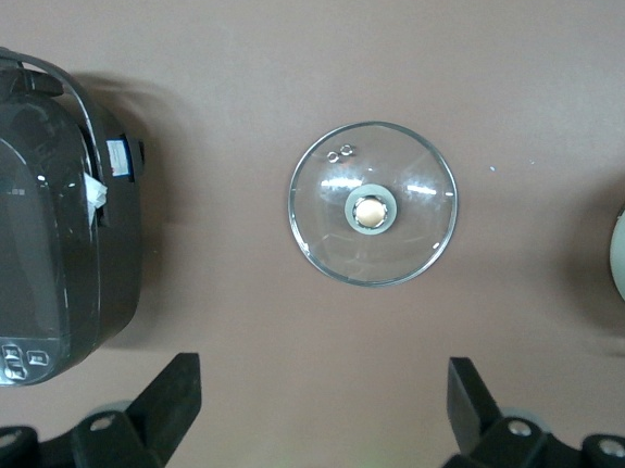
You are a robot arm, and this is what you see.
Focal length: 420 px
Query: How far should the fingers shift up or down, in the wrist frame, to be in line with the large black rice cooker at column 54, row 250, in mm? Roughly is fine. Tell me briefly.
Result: Go 6 mm up.
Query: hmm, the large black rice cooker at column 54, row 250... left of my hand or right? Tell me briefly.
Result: Going by the photo, left.
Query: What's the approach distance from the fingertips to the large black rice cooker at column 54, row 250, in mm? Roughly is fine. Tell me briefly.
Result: About 283 mm.
